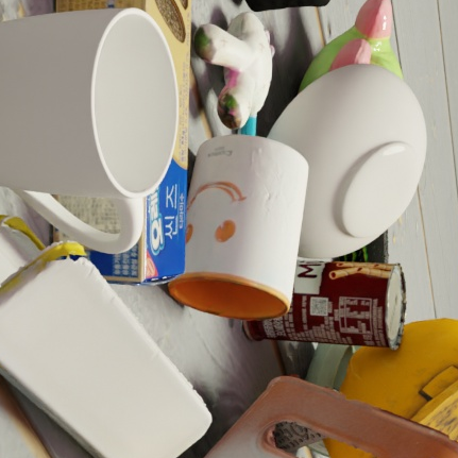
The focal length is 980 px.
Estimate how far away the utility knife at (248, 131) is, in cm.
76.6
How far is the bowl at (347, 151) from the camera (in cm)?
81.2
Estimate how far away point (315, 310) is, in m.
0.756
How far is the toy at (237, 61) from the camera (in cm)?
72.2
